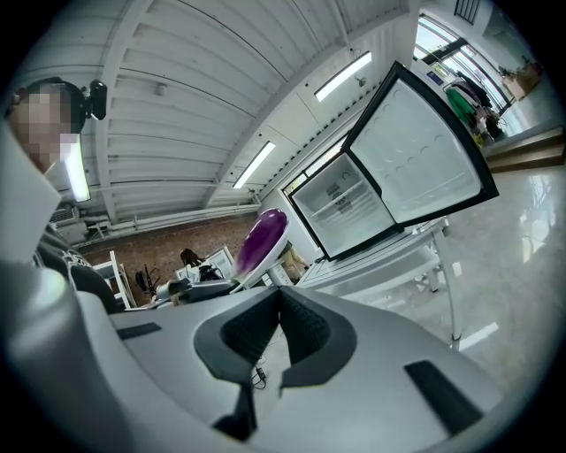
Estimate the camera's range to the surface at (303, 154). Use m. 3.332 m
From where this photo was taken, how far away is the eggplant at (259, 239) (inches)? 7.5 in
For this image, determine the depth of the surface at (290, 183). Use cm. 403.2 cm
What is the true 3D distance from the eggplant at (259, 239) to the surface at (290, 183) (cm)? 404.9 cm
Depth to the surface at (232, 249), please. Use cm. 319.0 cm
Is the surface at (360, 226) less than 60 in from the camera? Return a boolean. true
